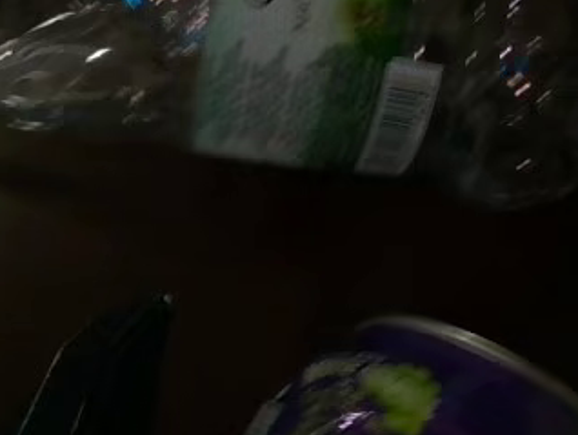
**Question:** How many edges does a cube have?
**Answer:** Twelve edges

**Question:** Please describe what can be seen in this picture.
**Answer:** In a very dark scene, shiny clear plastic lies across the top, a rounded metal-rimmed item with colourful printing is at the lower right, and a dark pointed shape is at the lower left.

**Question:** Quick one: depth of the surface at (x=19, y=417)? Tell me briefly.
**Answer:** I'd say 7.8 centimeters.

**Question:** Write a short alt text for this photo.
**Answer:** A dim, blurry close-up of clear plastic with a printed label and part of a purple can on a dark surface.

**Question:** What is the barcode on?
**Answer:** The barcode is on the label wrapped around the clear plastic item.

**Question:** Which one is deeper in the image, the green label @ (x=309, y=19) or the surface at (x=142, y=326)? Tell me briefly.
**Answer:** The green label @ (x=309, y=19) sits farther back.

